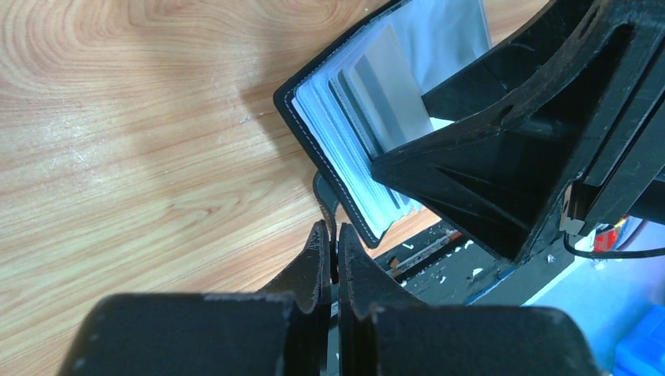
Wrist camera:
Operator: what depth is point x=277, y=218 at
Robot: Point x=277, y=218 sits about 0.192m away.
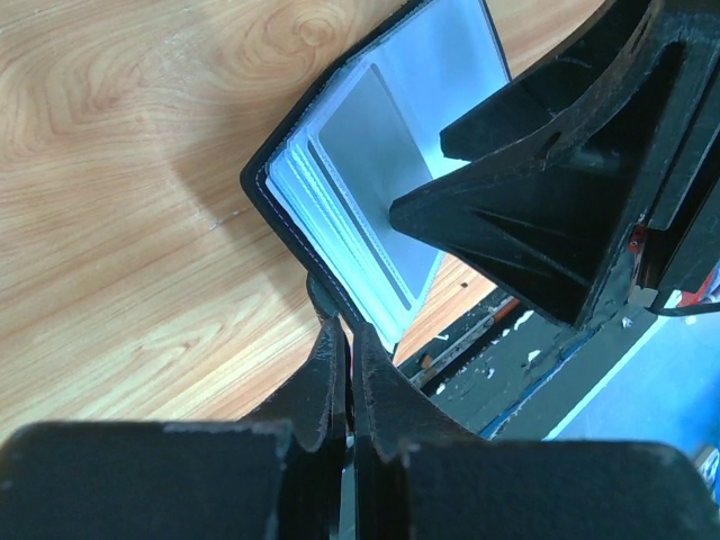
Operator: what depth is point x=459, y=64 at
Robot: Point x=459, y=64 sits about 0.218m away.
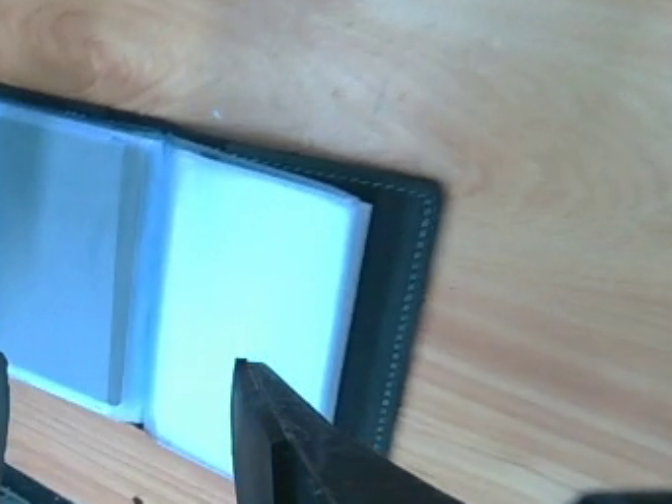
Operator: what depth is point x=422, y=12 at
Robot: Point x=422, y=12 sits about 0.209m away.
